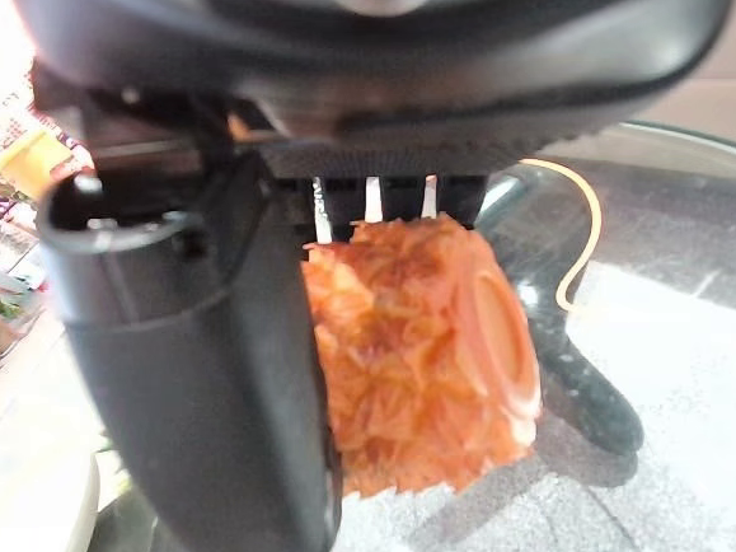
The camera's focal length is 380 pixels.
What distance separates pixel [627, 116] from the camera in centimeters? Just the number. 5.5
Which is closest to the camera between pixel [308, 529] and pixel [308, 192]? pixel [308, 529]
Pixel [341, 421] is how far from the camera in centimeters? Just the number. 8.4
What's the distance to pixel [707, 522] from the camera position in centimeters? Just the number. 11.8
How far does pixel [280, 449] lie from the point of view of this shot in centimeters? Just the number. 6.1
